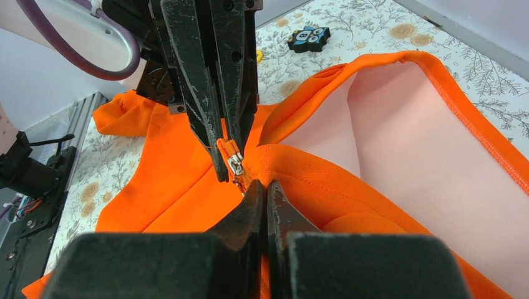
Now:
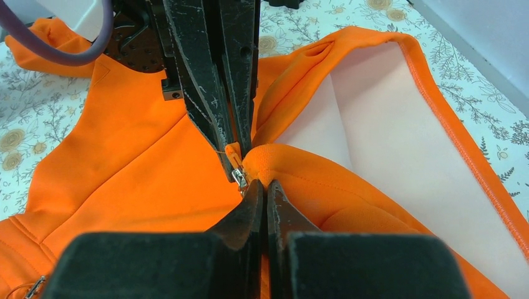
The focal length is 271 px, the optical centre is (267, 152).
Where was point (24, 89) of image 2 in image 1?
[102, 150]
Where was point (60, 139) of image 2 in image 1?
[121, 188]
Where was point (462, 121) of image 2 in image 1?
[510, 140]
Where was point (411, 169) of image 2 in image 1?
[449, 198]
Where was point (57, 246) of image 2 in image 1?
hidden
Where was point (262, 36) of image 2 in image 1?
[288, 81]
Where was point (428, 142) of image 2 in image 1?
[467, 167]
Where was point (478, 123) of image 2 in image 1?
out of view
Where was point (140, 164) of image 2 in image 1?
[179, 206]
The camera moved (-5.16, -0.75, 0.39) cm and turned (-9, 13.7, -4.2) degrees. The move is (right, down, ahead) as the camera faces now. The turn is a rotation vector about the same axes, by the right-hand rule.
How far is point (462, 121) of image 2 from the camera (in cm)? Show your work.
Same point in image 1: (510, 140)
Lens distortion: small
Corrected for the turn = (510, 140) rotated by (9, -13.7, 4.2) degrees = (416, 115)
Parallax in x = 416 - 462 = -46 px
Pixels from centre = 416 - 267 = 149 px
Depth = (focal length * move right - pixels from centre * move ahead) / parallax = (271 * (-5.16) - 149 * 0.39) / (-46) = (-1398.36 - 58.11) / (-46) = -1456.47 / (-46) = 31.7 cm
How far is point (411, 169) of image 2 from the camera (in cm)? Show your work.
Same point in image 1: (449, 198)
Lens distortion: small
Corrected for the turn = (449, 198) rotated by (9, -13.7, 4.2) degrees = (363, 161)
Parallax in x = 363 - 411 = -48 px
Pixels from centre = 363 - 267 = 96 px
Depth = (focal length * move right - pixels from centre * move ahead) / parallax = (271 * (-5.16) - 96 * 0.39) / (-48) = (-1398.36 - 37.44) / (-48) = -1435.8 / (-48) = 29.9 cm
